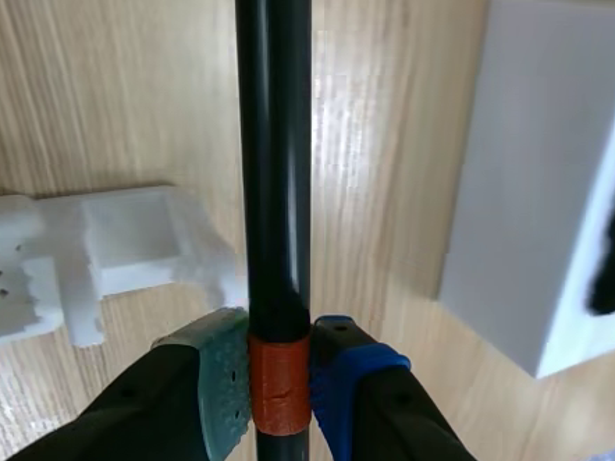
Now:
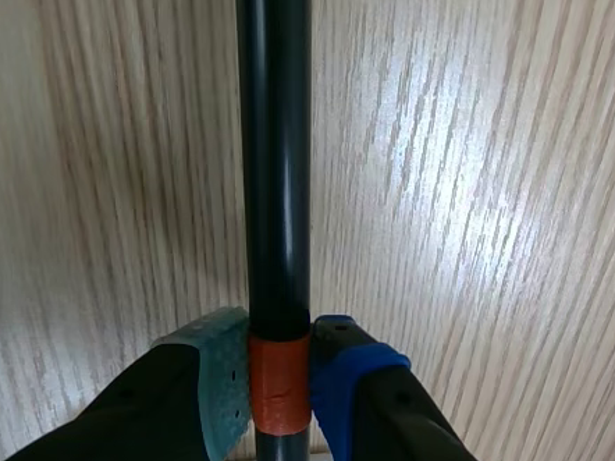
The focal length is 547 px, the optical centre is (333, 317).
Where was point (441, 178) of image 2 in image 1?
out of view
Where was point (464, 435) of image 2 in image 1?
hidden
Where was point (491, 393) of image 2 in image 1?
hidden
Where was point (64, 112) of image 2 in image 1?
out of view
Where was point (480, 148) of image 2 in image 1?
out of view
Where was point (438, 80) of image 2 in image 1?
out of view
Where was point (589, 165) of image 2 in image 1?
out of view
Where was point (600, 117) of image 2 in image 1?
out of view
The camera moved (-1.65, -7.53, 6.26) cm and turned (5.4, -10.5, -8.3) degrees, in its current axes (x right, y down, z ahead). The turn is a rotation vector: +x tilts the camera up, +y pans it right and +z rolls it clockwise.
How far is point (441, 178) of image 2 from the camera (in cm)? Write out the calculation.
Same point in image 1: out of view, so can't triangulate
Depth ≈ 12.2 cm
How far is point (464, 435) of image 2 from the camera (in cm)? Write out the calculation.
Same point in image 1: hidden, so can't triangulate
Depth ≈ 16.6 cm
